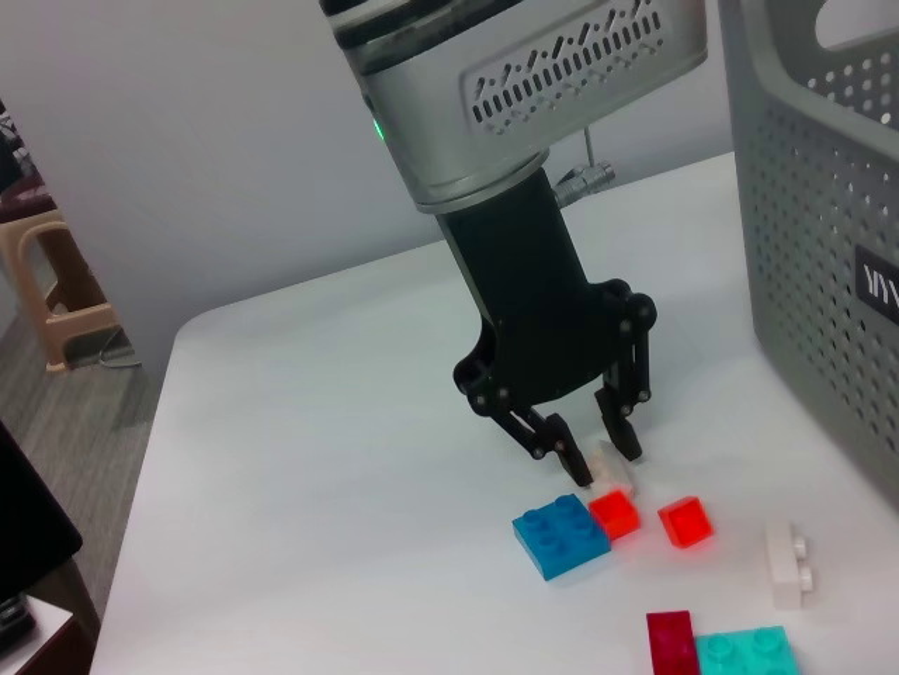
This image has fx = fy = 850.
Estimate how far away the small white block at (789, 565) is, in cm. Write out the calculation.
True span ~ 3.4 cm
Edge pixels: (782, 520), (796, 608)
Span in the image = sqrt((796 - 782)**2 + (608 - 520)**2) = 89 px
Depth = focal length * true span / span in the image = 850 * 3.4 / 89 = 32.5 cm
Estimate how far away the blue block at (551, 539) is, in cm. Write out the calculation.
True span ~ 3.1 cm
Edge pixels: (526, 551), (592, 520)
Span in the image = sqrt((592 - 526)**2 + (551 - 520)**2) = 73 px
Depth = focal length * true span / span in the image = 850 * 3.1 / 73 = 36.1 cm
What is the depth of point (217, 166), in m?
0.635
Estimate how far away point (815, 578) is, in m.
0.327
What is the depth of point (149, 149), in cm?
62.2
